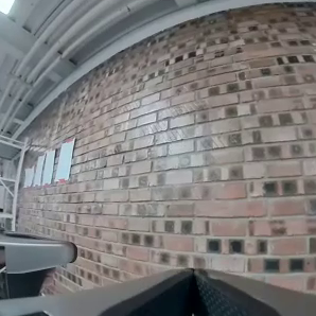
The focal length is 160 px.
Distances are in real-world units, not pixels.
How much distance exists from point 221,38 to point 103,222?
1.07 m

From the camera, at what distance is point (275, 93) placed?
0.47 m

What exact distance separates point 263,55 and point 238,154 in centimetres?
47.3

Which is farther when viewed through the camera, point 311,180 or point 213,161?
point 213,161

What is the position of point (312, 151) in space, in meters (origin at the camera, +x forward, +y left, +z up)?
(0.353, -0.462, 0.039)

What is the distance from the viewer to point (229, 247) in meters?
0.40

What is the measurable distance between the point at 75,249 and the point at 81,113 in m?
1.19

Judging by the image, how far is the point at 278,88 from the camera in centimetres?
47.3

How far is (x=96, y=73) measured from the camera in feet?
4.14

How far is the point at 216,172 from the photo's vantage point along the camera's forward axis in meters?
0.51

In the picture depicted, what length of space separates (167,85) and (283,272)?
876 mm

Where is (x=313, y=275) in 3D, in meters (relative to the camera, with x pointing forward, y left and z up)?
(0.237, -0.424, -0.319)

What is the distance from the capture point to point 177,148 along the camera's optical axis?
2.028ft

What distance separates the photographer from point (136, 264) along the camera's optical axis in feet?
1.85

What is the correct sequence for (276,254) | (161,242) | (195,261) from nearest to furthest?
(276,254)
(195,261)
(161,242)

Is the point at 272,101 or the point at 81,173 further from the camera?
the point at 81,173

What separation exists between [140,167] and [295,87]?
686mm

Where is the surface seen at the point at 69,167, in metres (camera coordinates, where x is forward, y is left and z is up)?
(1.031, 0.581, -0.044)

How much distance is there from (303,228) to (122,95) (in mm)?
1038

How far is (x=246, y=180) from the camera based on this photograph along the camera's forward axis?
444 millimetres

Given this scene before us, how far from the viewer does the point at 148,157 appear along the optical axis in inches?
26.83

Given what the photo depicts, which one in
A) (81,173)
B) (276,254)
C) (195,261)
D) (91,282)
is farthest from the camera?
(81,173)

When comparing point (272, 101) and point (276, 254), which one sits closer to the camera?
point (276, 254)
